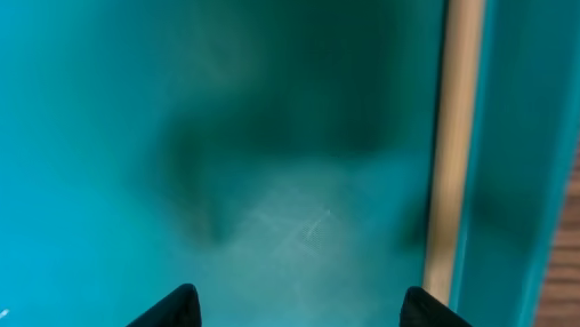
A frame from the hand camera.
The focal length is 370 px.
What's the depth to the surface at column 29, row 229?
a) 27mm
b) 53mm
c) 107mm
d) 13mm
c)
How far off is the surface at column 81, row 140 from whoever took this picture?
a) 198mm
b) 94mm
b)
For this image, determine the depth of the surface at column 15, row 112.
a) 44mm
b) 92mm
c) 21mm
b)
